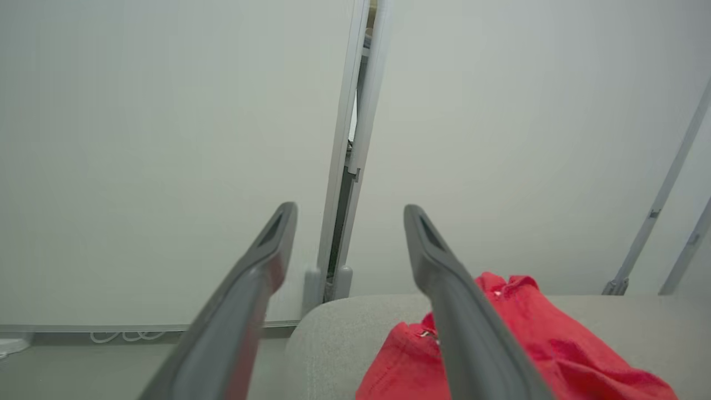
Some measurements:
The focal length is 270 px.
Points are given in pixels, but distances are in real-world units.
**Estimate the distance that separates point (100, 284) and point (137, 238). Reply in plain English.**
The 3D distance between point (100, 284) and point (137, 238) comes to 14.2 centimeters.

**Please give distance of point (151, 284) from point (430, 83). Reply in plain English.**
Measured in 3D, the distance from point (151, 284) to point (430, 83) is 75.4 centimeters.

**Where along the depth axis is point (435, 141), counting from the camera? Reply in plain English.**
From where the picture was taken, point (435, 141) is about 63.3 centimeters away.

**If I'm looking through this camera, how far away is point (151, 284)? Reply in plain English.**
Point (151, 284) lies at roughly 58.6 centimeters from the camera.

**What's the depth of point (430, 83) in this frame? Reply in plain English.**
The estimated depth of point (430, 83) from the camera is 58.3 centimeters.

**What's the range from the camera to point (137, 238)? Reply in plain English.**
Point (137, 238) sits 54.5 centimeters from the camera.

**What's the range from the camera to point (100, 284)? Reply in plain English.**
The distance between the lens and point (100, 284) is 55.7 centimeters.

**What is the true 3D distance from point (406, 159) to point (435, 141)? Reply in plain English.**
Measured point to point, point (406, 159) and point (435, 141) are 7.9 centimeters apart.

